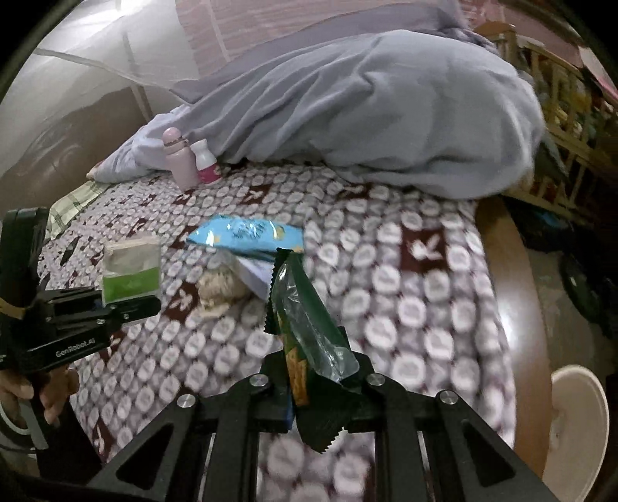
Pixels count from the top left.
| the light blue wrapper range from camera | 238 mm |
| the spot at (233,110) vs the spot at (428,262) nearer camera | The spot at (428,262) |
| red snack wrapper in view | No |
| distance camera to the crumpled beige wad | 234 mm |
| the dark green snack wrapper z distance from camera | 84 mm |
